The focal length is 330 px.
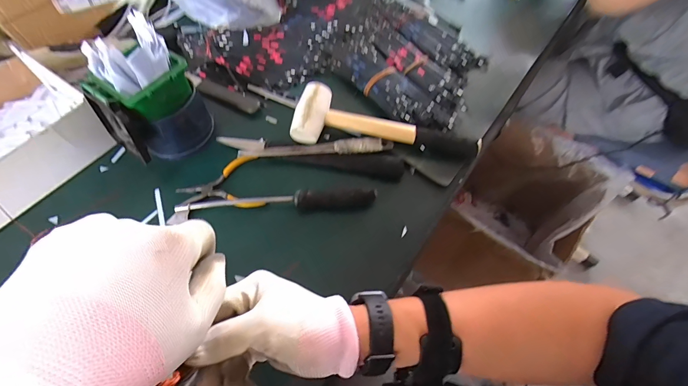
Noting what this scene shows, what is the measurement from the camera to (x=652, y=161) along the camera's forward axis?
773mm

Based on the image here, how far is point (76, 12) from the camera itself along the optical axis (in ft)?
1.933

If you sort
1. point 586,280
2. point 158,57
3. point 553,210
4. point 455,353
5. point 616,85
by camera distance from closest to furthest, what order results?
point 455,353
point 158,57
point 616,85
point 553,210
point 586,280

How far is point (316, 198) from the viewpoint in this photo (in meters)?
0.407

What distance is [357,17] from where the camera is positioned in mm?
598

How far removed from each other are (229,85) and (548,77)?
2.442 ft

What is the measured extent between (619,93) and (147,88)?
936mm

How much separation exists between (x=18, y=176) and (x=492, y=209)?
1172 mm

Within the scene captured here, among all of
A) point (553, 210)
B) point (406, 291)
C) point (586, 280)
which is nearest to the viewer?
point (553, 210)

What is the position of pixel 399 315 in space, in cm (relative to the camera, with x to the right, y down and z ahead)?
(4.5, 10.0, 26.8)

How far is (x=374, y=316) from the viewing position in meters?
0.265

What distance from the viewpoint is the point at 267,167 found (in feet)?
1.514

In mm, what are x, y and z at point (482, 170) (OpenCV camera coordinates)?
(425, -70, 1014)

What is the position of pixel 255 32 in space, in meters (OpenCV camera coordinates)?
(-0.154, -0.279, 0.572)

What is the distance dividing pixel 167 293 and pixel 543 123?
3.028 ft

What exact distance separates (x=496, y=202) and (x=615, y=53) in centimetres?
50.7

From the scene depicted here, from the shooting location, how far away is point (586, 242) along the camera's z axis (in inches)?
49.19

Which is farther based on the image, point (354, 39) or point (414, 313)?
point (354, 39)

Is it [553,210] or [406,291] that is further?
[406,291]

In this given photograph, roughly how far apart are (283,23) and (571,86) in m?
0.692

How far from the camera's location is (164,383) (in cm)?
22.7

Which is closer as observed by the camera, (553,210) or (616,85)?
(616,85)

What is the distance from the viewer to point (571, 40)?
2.800 feet
